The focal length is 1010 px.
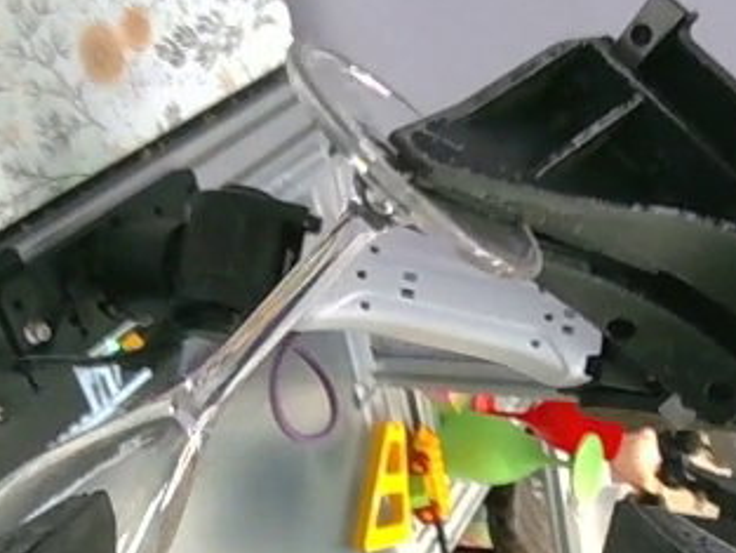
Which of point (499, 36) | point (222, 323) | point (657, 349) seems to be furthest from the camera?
point (499, 36)

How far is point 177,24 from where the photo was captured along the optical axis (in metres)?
0.745

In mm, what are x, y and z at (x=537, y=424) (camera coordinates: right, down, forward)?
(186, 163, 1097)

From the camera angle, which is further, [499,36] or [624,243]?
[499,36]

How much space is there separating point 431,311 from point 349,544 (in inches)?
17.11

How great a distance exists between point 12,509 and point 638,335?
419 mm

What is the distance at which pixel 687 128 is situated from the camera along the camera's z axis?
0.267 meters

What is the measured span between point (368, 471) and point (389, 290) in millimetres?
427

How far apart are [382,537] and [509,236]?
0.792m

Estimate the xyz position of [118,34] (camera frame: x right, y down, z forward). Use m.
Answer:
(-0.165, -0.158, 0.692)

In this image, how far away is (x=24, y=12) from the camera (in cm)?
61.9

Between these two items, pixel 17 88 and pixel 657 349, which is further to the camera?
pixel 17 88

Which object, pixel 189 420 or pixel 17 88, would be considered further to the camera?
pixel 17 88

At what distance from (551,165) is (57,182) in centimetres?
46.1

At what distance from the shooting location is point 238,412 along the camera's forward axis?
0.800 m

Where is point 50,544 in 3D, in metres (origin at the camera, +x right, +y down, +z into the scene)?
(-0.037, 0.031, 0.115)

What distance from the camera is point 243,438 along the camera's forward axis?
804 mm

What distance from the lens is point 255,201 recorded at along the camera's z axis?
59.6cm

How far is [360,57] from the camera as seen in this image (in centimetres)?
89.4

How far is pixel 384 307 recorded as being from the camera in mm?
597

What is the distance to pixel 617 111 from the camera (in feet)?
0.865

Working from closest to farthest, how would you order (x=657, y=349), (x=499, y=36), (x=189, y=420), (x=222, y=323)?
(x=189, y=420), (x=657, y=349), (x=222, y=323), (x=499, y=36)

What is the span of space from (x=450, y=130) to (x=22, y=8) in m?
0.458
